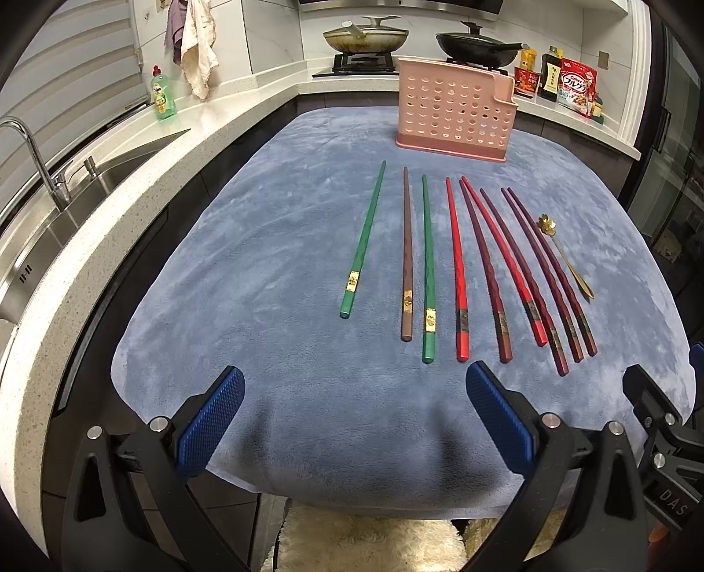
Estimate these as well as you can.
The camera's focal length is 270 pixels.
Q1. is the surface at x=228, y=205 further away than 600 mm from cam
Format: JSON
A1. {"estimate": false}

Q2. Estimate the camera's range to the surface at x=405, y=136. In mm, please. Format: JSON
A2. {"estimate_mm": 366}

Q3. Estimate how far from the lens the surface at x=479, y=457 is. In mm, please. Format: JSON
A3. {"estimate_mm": 126}

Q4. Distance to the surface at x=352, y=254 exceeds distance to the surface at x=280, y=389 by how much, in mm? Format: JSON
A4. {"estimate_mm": 69}

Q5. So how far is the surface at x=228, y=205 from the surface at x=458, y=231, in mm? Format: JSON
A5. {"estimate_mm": 264}

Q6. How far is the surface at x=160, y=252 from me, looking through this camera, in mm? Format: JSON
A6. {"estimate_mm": 284}

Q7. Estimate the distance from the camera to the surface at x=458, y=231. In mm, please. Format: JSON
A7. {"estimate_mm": 242}

